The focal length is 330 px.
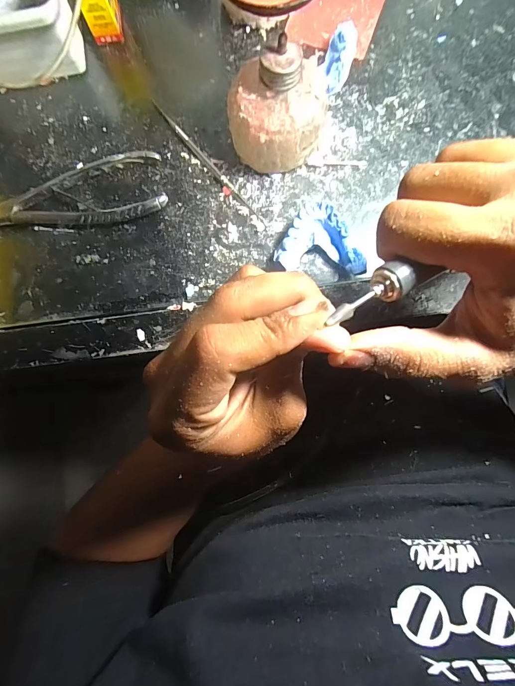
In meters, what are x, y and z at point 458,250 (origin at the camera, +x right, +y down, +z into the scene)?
(0.077, -0.035, 0.125)

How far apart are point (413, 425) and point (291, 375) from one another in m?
0.166

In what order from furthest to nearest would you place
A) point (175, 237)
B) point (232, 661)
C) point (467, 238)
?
point (175, 237), point (232, 661), point (467, 238)

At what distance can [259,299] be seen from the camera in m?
0.131

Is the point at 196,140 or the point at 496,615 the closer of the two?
the point at 496,615

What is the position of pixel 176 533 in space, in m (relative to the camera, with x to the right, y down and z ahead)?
(-0.071, 0.166, 0.285)

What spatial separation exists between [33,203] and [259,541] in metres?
0.322

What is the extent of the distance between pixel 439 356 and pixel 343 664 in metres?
0.149

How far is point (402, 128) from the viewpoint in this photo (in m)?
0.282

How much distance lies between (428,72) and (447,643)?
1.342ft

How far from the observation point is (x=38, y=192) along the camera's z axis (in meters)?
0.279

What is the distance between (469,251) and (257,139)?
7.31 inches

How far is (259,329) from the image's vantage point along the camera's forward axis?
124 millimetres

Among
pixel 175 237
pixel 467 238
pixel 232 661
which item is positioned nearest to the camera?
pixel 467 238

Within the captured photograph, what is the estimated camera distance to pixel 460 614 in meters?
0.173

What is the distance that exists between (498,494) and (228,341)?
24.2 centimetres

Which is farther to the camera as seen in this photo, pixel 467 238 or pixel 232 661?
pixel 232 661

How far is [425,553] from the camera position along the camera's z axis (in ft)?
0.612

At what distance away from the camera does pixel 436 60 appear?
288 millimetres

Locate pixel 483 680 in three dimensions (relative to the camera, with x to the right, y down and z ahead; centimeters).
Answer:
(9.9, 14.8, 14.3)

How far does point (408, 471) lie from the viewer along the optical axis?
246 mm

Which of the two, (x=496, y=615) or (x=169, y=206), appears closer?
(x=496, y=615)

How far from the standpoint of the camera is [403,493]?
227 mm
